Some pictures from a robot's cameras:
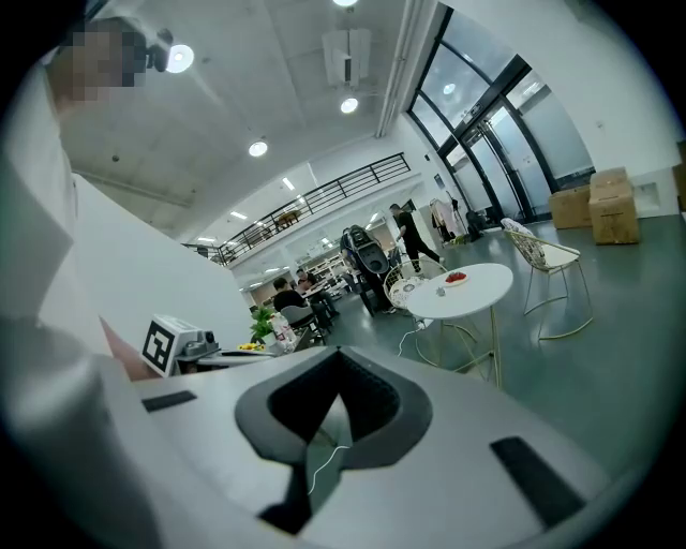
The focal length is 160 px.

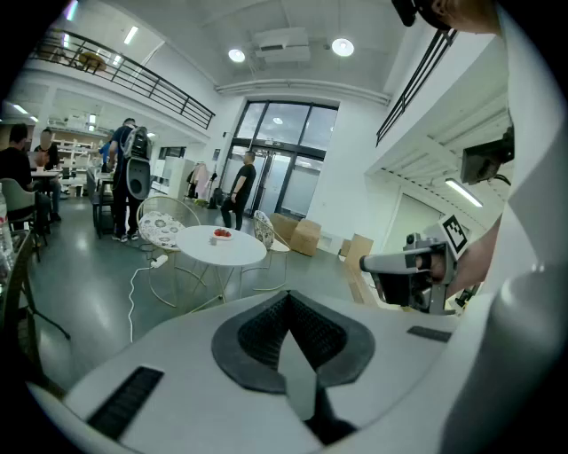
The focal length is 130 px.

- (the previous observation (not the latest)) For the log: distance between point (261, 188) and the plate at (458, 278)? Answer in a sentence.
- The distance separating point (261, 188) and the plate at (458, 278) is roughly 6.12 m.
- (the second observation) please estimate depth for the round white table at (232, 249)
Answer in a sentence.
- Relative to the camera, the round white table at (232, 249) sits at a depth of 0.66 m.
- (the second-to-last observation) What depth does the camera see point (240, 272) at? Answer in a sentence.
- The z-distance from the camera to point (240, 272) is 5.35 m.
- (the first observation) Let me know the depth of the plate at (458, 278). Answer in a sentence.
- The distance between the lens and the plate at (458, 278) is 0.70 m.
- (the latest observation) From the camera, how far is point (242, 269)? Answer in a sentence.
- Point (242, 269) is at a depth of 1.65 m.
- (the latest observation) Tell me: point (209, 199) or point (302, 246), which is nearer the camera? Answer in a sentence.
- Of point (209, 199) and point (302, 246), the shallower in depth is point (302, 246).
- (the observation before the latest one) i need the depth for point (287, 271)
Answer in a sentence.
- The z-distance from the camera to point (287, 271) is 5.41 m.
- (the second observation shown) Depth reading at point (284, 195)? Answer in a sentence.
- Relative to the camera, point (284, 195) sits at a depth of 4.24 m.
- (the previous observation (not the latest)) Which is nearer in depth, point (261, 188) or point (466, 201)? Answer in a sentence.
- Looking at point (261, 188) and point (466, 201), the camera sits closer to point (466, 201).
